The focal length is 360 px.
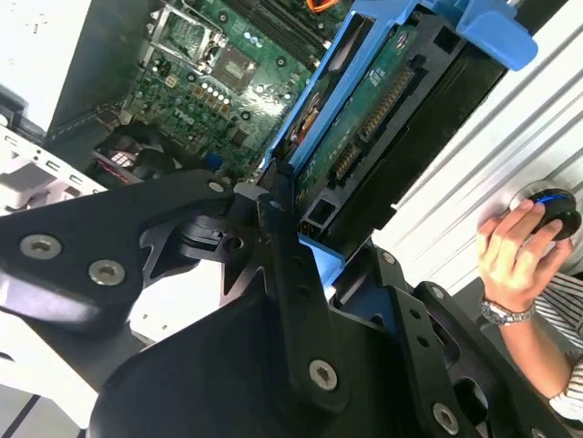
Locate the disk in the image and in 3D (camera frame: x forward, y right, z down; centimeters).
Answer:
(363, 119), at (11.4, 2.3, -3.0)

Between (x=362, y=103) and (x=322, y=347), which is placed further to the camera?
(x=362, y=103)

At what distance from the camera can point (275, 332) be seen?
7.4cm

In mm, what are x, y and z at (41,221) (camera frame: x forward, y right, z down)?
(71, -50, 1)

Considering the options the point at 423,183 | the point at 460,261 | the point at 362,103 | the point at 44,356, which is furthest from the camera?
the point at 460,261

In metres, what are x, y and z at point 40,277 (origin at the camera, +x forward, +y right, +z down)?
(0.061, -0.043, 0.011)

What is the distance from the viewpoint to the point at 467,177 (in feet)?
1.533

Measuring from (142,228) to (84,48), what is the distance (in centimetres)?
27.8

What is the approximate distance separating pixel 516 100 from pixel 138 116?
1.482 feet

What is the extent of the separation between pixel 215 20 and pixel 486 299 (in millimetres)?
522

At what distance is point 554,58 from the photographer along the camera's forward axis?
1.269ft

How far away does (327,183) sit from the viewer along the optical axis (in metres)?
0.121

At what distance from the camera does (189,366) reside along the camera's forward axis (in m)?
0.064

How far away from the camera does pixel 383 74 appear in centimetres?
11.2

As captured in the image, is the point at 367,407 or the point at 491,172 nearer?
the point at 367,407

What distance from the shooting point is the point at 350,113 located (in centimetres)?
12.7

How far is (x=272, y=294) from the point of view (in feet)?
0.270

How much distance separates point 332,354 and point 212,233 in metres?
0.054
